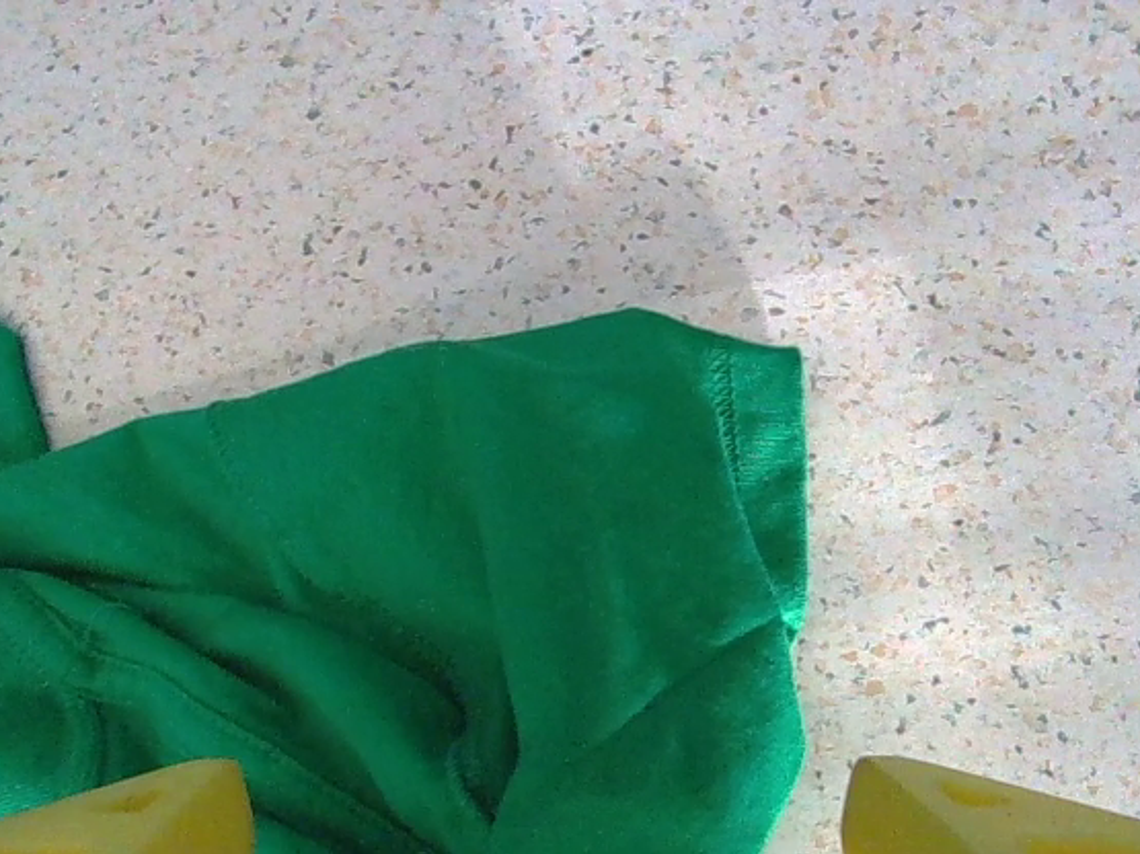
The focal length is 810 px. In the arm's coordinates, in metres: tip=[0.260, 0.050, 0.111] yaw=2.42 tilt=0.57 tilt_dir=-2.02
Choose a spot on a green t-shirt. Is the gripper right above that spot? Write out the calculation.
Green t-shirt: at (473, 590)
Going straight down, the gripper lands at: (616, 682)
Error right in the image ≈ -0.028 m
Error up in the image ≈ 0.023 m
Image right, in the arm's axes = (cos(yaw), sin(yaw)) = (cos(2.42), sin(2.42)) = (-0.751, 0.661)
Image up, in the arm's axes = (-sin(yaw), cos(yaw)) = (-0.661, -0.751)
Move = error right × image right + error up × image up = -0.028 × (-0.751, 0.661) + 0.023 × (-0.661, -0.751) = (0.006, -0.036) m
New position = tip + move = (0.260, 0.050) + (0.006, -0.036) = (0.266, 0.014) m
Distance to move = √(0.006² + (-0.036)²) = 0.036 m
Lined up (within 0.02 m)? 0.036 ≥ 0.02, so no
